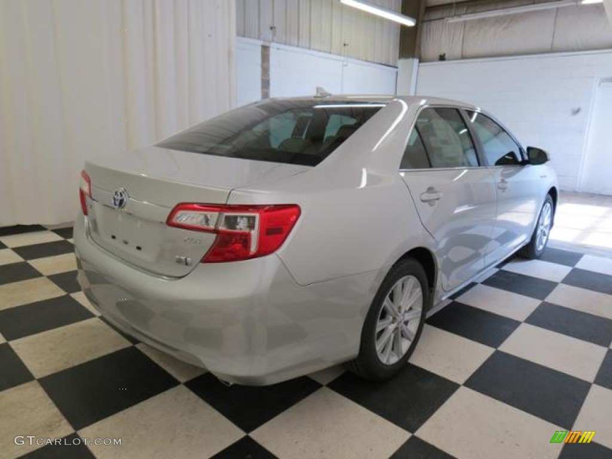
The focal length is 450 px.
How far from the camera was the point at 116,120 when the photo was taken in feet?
13.1

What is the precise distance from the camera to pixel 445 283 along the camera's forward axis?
1.99m

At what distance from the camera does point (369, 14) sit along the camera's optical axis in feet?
27.3

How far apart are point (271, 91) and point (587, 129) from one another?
200 inches

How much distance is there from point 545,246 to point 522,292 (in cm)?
106

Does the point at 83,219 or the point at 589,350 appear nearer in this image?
the point at 83,219

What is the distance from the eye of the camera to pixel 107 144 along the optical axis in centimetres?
393

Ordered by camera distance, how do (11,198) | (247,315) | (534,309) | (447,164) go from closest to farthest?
(247,315) < (447,164) < (534,309) < (11,198)

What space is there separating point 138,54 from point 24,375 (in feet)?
10.3

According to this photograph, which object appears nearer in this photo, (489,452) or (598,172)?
(489,452)

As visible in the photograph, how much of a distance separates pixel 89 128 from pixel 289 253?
3.31 meters

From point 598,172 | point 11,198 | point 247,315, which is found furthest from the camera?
point 598,172

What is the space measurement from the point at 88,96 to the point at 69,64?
276 millimetres

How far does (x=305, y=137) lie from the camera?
1670mm

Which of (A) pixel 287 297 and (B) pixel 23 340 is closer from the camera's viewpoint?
(A) pixel 287 297

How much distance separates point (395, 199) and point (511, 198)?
50.1 inches

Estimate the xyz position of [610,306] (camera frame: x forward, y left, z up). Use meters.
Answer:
(2.59, -1.77, -0.45)

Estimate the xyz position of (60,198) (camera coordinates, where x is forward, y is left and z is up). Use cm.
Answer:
(372, 205, 26)

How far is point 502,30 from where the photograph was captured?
790 cm

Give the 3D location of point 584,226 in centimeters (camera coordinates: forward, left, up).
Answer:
(480, -299, 3)

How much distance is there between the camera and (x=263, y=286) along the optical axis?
1156 mm

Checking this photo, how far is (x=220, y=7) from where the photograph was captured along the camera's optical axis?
4531 millimetres

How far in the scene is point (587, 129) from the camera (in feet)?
23.5
